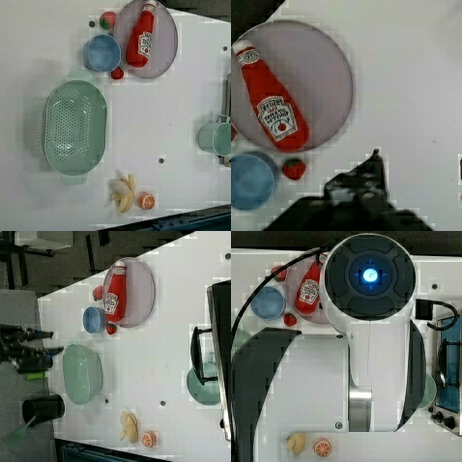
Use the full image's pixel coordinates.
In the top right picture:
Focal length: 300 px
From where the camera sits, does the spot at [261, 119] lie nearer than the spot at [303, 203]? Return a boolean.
False
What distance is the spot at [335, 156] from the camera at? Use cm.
Around 58.9 centimeters.
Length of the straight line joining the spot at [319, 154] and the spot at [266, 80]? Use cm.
Around 17.5 centimeters.
